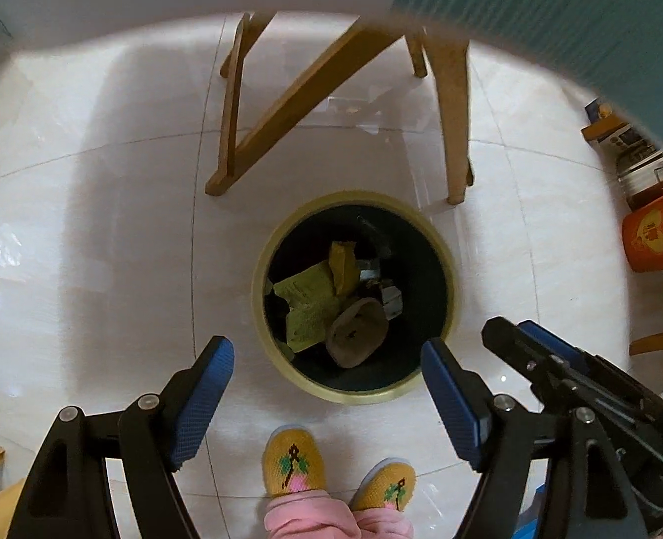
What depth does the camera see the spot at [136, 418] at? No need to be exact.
7cm
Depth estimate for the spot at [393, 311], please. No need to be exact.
51cm
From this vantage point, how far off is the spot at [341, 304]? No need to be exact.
51cm
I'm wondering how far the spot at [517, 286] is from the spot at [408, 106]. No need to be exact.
55cm
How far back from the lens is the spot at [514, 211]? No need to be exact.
72cm
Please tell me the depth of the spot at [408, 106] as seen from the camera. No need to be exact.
70cm
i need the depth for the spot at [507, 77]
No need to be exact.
80cm
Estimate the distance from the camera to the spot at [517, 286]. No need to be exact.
70cm
